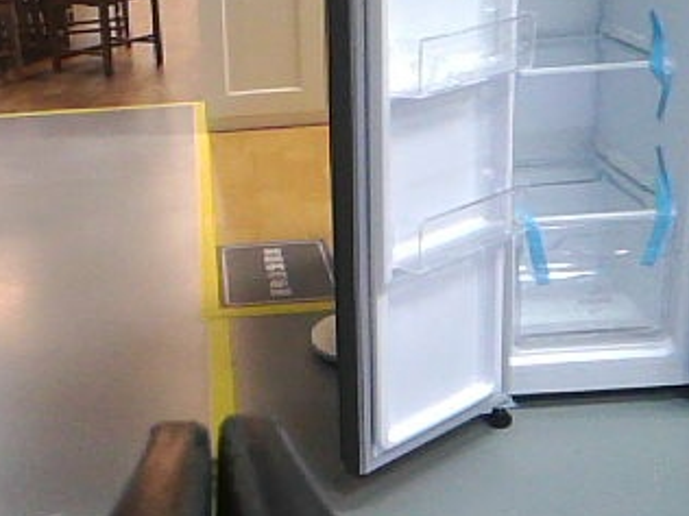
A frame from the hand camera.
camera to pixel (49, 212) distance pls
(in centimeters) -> 331.0 cm
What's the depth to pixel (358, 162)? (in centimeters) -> 157.4 cm
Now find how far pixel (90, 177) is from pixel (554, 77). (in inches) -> 74.6 in
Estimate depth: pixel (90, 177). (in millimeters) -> 3679 mm
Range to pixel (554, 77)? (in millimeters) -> 2320 mm
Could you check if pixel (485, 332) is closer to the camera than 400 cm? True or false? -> true
